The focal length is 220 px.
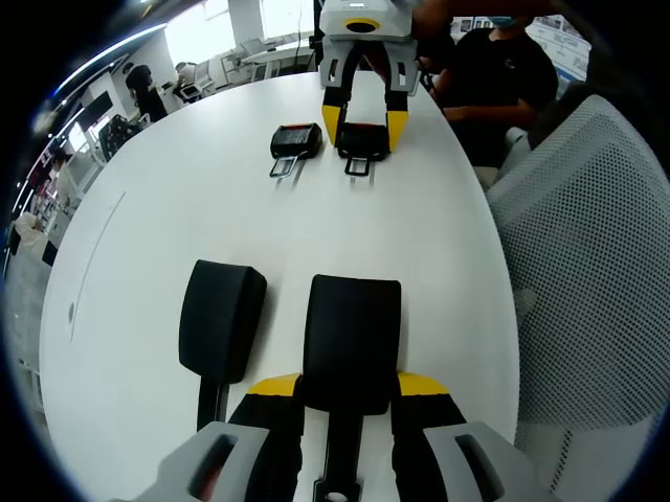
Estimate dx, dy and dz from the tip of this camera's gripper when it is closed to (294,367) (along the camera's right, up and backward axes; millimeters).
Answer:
(-35, -3, -9)

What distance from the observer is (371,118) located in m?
0.252

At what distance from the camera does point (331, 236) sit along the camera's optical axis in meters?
0.165

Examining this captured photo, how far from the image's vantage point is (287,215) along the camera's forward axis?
0.176 m

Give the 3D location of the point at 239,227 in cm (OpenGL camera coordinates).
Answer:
(-9.2, 3.4, -17.3)

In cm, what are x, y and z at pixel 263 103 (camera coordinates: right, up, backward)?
(-15.5, 30.8, -30.9)

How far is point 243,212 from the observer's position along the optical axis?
0.180 metres

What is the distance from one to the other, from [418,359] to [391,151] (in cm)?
20.3

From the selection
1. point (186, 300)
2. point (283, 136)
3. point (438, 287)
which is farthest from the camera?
point (283, 136)

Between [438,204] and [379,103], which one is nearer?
[438,204]

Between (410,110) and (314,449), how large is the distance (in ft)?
1.346

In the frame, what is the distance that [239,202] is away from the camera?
0.611ft

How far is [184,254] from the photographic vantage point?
16.3 centimetres

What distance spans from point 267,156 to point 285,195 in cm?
7.6

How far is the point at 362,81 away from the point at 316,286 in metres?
0.469

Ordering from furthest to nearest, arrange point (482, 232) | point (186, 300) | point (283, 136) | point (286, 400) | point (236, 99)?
point (236, 99) → point (283, 136) → point (482, 232) → point (186, 300) → point (286, 400)

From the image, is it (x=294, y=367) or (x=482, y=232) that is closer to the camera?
(x=294, y=367)

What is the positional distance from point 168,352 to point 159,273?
78 millimetres

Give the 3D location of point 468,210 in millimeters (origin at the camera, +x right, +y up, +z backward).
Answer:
(111, 52, -176)

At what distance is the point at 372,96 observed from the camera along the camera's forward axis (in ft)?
0.968

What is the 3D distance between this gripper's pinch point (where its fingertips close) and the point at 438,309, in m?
0.069

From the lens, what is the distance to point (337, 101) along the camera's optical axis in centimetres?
18.1

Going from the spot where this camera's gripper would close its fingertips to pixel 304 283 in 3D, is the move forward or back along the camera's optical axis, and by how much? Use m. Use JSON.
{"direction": "forward", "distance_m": 0.033}

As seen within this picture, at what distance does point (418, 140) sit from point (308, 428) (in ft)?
0.977

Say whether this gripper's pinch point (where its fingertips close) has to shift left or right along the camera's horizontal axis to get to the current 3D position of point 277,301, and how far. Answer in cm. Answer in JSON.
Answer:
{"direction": "left", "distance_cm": 5.0}

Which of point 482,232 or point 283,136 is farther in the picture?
point 283,136

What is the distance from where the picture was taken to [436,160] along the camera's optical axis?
8.20 inches
